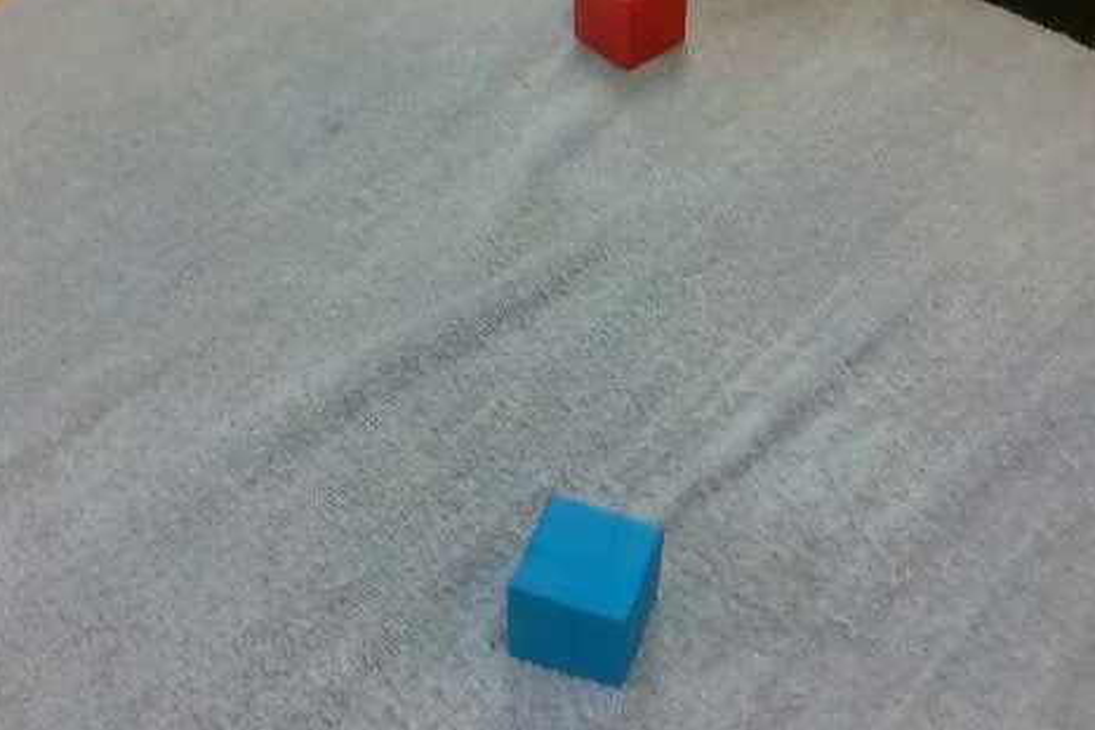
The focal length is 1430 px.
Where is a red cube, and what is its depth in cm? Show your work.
Location: (629, 1)
Endpoints: (573, 3), (688, 3)
Apparent size = 688 - 573 = 115 px
Physical size ~ 5.0 cm
Depth = focal length * physical size / apparent size = 1430 * 5.0 / 115 = 62.2 cm
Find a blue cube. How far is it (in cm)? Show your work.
Location: (585, 589)
Endpoints: (557, 669), (608, 510)
Apparent size = sqrt((608 - 557)**2 + (669 - 510)**2) = 167 px
Physical size ~ 5.0 cm
Depth = focal length * physical size / apparent size = 1430 * 5.0 / 167 = 42.8 cm
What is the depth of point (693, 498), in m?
0.479
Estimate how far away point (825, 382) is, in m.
0.512
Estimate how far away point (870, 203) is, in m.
0.573
